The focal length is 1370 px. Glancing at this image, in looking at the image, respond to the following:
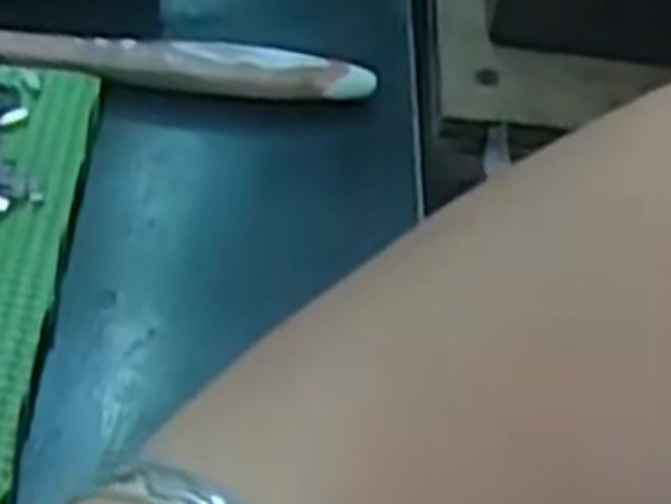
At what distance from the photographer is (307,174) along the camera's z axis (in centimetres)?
39.0

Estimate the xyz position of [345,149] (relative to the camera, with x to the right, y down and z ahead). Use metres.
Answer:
(0.002, -0.029, 0.398)

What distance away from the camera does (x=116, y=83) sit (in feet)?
1.313

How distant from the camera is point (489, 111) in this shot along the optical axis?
432 millimetres

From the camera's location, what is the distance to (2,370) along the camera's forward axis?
0.307 meters

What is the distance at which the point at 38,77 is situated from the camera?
384 millimetres

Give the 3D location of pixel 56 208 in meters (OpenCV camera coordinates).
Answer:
(-0.072, -0.011, 0.349)

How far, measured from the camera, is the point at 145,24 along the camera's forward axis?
46.5 centimetres

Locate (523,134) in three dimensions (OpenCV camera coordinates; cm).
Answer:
(5.7, -3.6, 43.0)

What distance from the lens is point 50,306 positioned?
1.072 feet

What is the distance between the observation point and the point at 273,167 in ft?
1.284

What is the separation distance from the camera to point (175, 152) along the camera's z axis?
1.279ft
